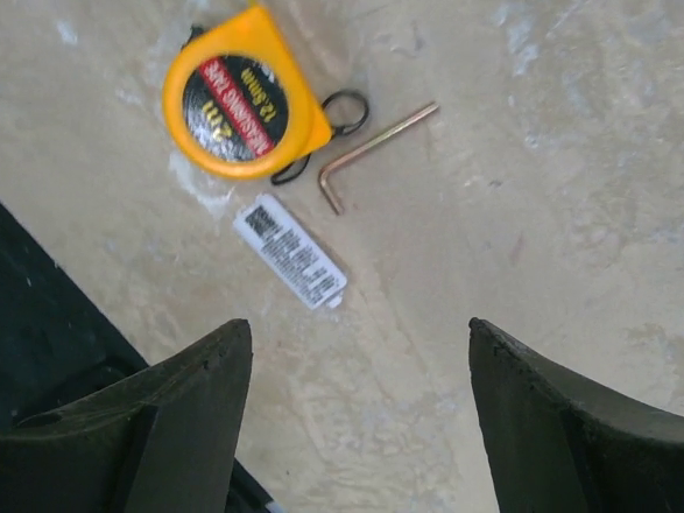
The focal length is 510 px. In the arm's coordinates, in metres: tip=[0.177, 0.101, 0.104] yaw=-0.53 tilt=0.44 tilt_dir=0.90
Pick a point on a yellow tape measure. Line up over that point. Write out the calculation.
Yellow tape measure: pixel (246, 119)
Going straight down, the gripper lands at: (349, 225)
Error right in the picture ≈ -0.039 m
Error up in the picture ≈ 0.050 m
Picture right, in the arm's axes = (cos(yaw), sin(yaw)) = (cos(-0.53), sin(-0.53)) = (0.863, -0.506)
Picture up, in the arm's axes = (-sin(yaw), cos(yaw)) = (0.506, 0.863)
Move = error right × picture right + error up × picture up = -0.039 × (0.863, -0.506) + 0.050 × (0.506, 0.863) = (-0.008, 0.063) m
Goal = tip + move = (0.177, 0.101) + (-0.008, 0.063) = (0.169, 0.164) m
Distance to move = √((-0.008)² + 0.063²) = 0.064 m
Lined up already (within 0.02 m)? 0.064 ≥ 0.02, so no
